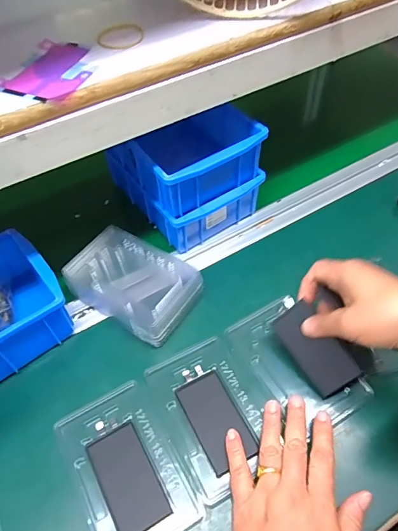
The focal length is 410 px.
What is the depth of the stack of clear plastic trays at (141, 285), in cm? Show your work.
Edge pixels: (81, 250), (183, 316)
Real size ≈ 13.4 cm
Apparent size = √((183 - 81)² + (316 - 250)²) = 121 px
Depth = focal length × real size / apparent size = 410 × 13.4 / 121 = 45.4 cm
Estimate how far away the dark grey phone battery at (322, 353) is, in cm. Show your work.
Edge pixels: (285, 311), (345, 388)
Real size ≈ 9.1 cm
Apparent size = √((345 - 285)² + (388 - 311)²) = 98 px
Depth = focal length × real size / apparent size = 410 × 9.1 / 98 = 38.1 cm
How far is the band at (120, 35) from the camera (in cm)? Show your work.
Edge pixels: (96, 42), (144, 33)
Real size ≈ 4.2 cm
Apparent size = √((144 - 96)² + (42 - 33)²) = 49 px
Depth = focal length × real size / apparent size = 410 × 4.2 / 49 = 35.1 cm
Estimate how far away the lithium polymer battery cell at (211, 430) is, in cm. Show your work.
Edge pixels: (183, 384), (229, 470)
Real size ≈ 8.8 cm
Apparent size = √((229 - 183)² + (470 - 384)²) = 98 px
Depth = focal length × real size / apparent size = 410 × 8.8 / 98 = 36.8 cm
